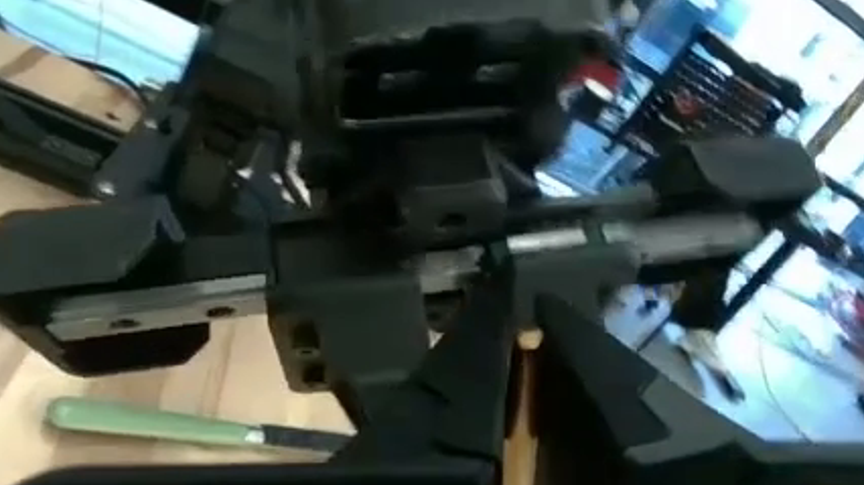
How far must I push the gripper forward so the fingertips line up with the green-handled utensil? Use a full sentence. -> Projected onto the approach axis, the distance from the fingertips to the green-handled utensil comes to 0.166 m.
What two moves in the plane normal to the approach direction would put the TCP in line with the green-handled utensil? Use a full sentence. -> You point straight at the green-handled utensil after moving 0.192 m left and 0.148 m down.
